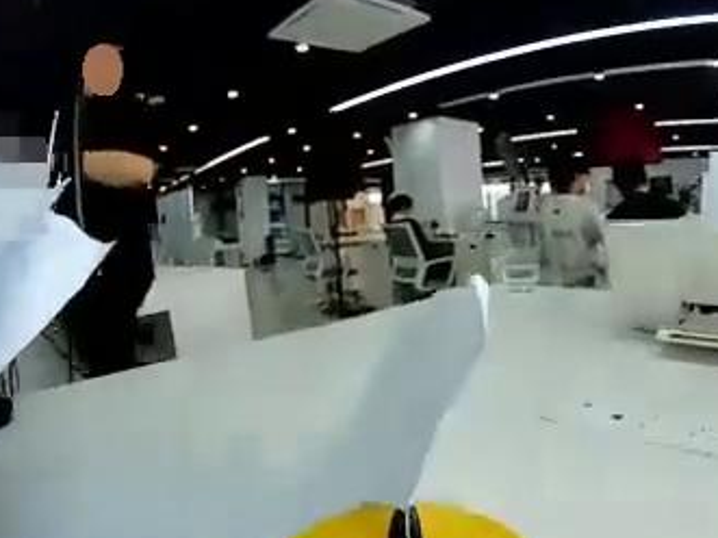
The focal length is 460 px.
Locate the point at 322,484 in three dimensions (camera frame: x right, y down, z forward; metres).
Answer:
(-0.025, 0.133, 0.262)

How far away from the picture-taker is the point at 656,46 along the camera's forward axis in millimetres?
3495

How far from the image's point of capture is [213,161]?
190.18 inches

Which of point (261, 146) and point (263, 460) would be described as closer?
point (263, 460)

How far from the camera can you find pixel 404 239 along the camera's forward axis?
3.697 meters

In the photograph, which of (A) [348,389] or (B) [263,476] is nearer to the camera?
(B) [263,476]

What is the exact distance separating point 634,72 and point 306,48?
3.495m

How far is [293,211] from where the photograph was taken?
4989 millimetres

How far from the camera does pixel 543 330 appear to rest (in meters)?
0.581

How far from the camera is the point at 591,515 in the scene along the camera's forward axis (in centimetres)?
19.2

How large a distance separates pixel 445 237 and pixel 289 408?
11.505 feet

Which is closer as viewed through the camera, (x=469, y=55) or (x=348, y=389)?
(x=348, y=389)

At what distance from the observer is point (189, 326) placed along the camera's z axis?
1.907m

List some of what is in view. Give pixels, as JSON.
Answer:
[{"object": "person", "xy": [109, 218]}, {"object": "single white sheet", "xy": [400, 395]}]

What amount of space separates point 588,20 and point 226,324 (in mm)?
3728

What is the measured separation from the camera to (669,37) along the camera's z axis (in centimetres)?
327.1

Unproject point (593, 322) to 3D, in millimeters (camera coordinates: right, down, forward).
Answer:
(337, 74, 596)

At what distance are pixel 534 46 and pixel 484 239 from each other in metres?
1.934
